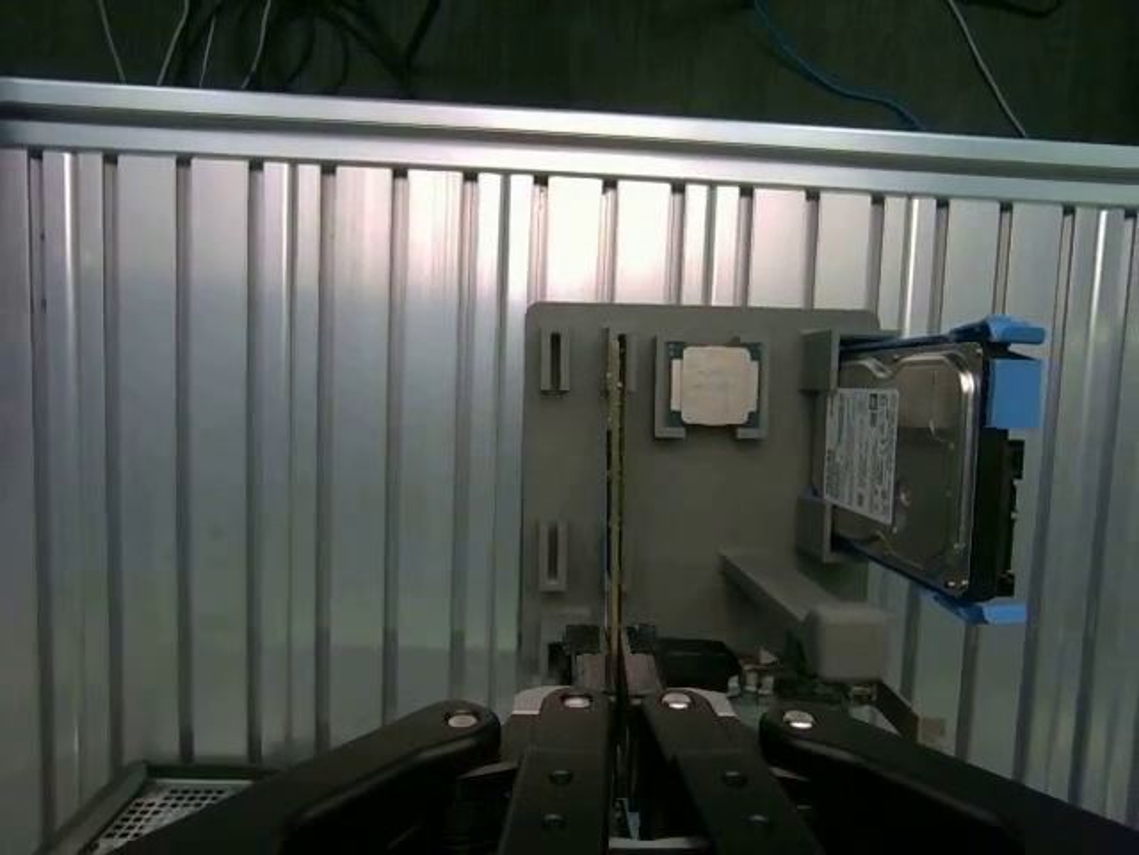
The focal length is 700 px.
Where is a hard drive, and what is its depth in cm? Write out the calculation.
Pixel: (919, 471)
Endpoints: (909, 573), (934, 341)
Apparent size = √((934 - 909)² + (573 - 341)²) = 233 px
Actual size ≈ 10.1 cm
Distance from the camera = focal length · actual size / apparent size = 700 · 10.1 / 233 = 30.3 cm
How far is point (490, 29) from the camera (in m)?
1.215
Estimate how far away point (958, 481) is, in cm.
27.0
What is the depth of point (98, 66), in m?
1.134
